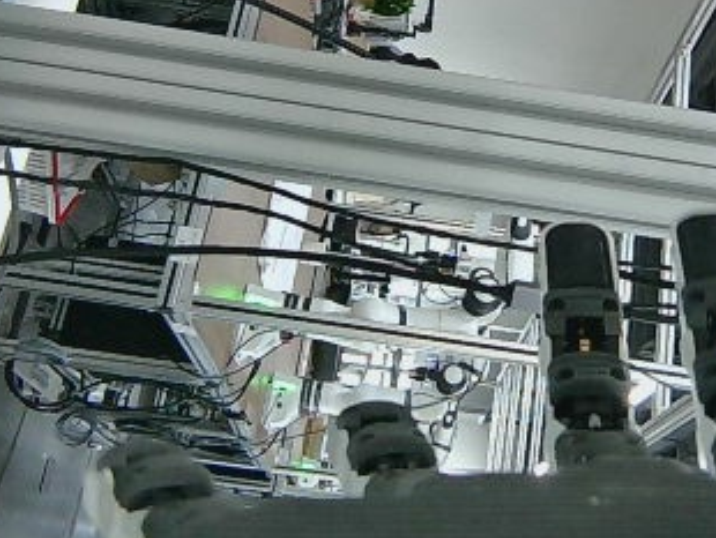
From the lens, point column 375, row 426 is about 26.1 centimetres away.
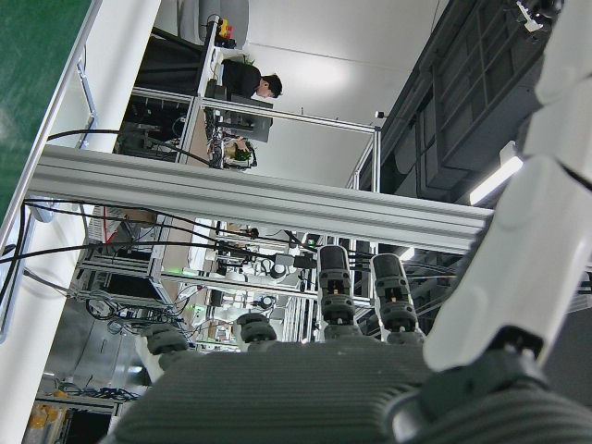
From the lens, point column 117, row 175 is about 52.4 centimetres away.
